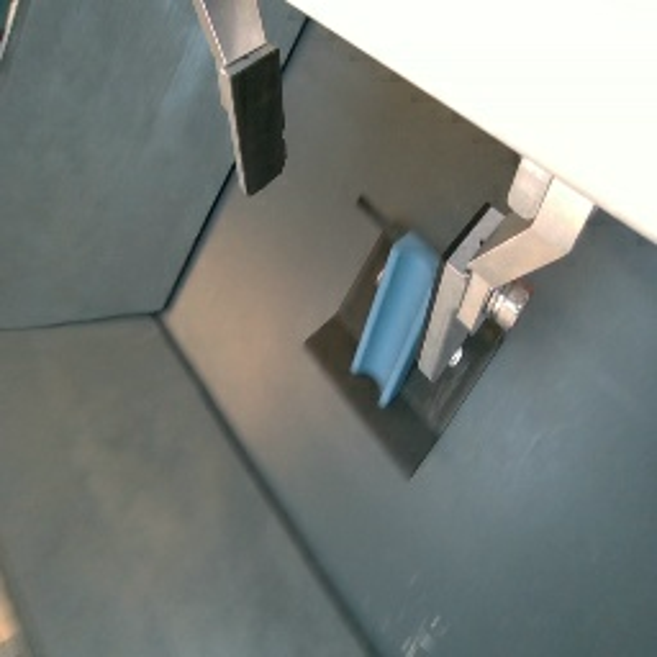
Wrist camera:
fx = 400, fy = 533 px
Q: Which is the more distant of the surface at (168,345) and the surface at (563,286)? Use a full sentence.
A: Between the surface at (168,345) and the surface at (563,286), the greater distance from the camera belongs to the surface at (168,345).
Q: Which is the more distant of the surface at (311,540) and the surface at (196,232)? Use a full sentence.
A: Between the surface at (311,540) and the surface at (196,232), the greater distance from the camera belongs to the surface at (196,232).
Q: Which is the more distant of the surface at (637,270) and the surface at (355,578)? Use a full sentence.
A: Between the surface at (637,270) and the surface at (355,578), the greater distance from the camera belongs to the surface at (355,578).
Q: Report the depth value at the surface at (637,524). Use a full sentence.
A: The camera's distance to the surface at (637,524) comes out to 27.0 cm.
